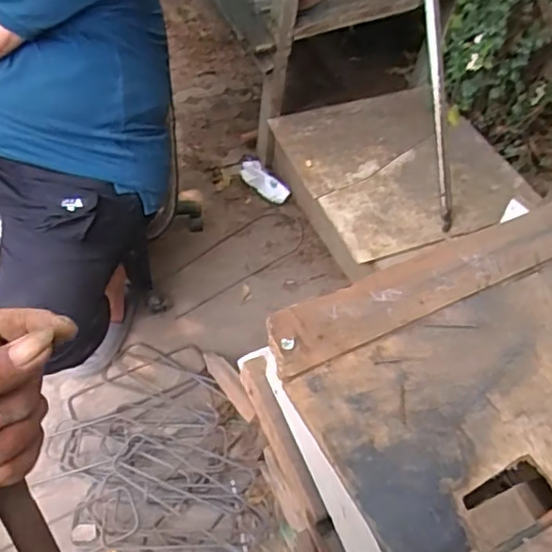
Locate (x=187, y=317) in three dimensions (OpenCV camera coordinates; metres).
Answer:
(-0.241, 0.113, 1.619)

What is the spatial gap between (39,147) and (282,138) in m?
0.825

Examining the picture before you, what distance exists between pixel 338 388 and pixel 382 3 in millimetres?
1306

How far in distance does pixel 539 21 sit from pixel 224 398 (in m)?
1.205

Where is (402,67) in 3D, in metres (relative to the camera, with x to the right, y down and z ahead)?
(0.464, -0.766, 2.179)

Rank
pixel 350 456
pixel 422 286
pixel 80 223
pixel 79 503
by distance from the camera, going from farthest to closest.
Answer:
pixel 79 503, pixel 80 223, pixel 422 286, pixel 350 456

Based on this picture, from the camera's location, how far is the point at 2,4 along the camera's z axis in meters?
0.993

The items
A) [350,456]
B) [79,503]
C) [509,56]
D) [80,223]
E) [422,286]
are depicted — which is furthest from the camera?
[509,56]

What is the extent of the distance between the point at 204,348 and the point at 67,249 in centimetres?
58.1

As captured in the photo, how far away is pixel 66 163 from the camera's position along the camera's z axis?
112.0cm

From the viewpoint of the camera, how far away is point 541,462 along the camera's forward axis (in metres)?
0.653

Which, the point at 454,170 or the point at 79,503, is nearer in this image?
the point at 79,503

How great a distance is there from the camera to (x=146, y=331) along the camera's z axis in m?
1.584

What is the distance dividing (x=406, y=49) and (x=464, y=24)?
0.618 m

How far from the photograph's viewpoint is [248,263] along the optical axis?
68.08 inches

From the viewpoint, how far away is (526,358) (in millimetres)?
733

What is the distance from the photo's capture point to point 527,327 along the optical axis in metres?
0.765

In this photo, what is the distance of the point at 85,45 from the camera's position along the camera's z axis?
1.055m

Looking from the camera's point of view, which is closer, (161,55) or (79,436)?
(161,55)

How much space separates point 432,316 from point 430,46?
90.3 cm

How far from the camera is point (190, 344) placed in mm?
1578

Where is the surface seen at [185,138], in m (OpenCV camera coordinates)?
(-0.320, -0.483, 2.062)

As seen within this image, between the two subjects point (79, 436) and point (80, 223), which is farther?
point (79, 436)
